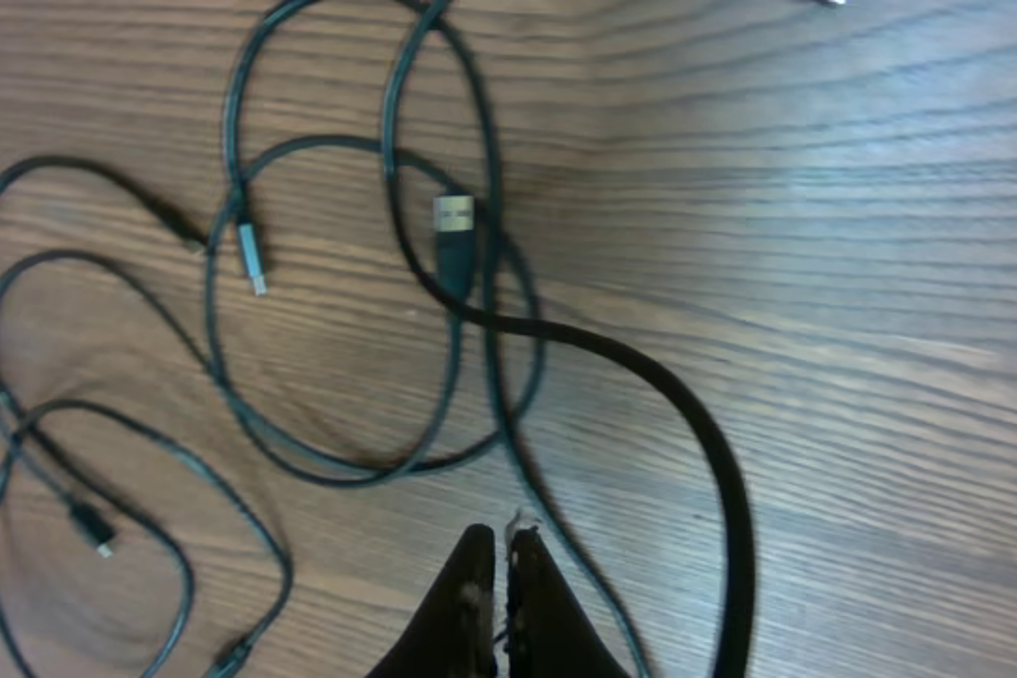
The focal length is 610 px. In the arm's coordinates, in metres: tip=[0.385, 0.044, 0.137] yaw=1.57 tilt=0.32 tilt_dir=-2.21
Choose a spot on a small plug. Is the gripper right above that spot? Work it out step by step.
Small plug: pixel (93, 526)
Going straight down, the gripper lands at: (604, 333)
Gap right in the image ≈ -0.267 m
Gap up in the image ≈ -0.126 m
Image right, in the arm's axes = (cos(yaw), sin(yaw)) = (cos(1.57), sin(1.57)) = (0.001, 1.000)
Image up, in the arm's axes = (-sin(yaw), cos(yaw)) = (-1.000, 0.001)
Move = gap right × image right + gap up × image up = -0.267 × (0.001, 1.000) + (-0.126) × (-1.000, 0.001) = (0.126, -0.267) m
Target = tip + move = (0.385, 0.044) + (0.126, -0.267) = (0.511, -0.223) m
Distance to move = √(0.126² + (-0.267)²) = 0.295 m
Lined up (within 0.02 m)? 0.295 ≥ 0.02, so no
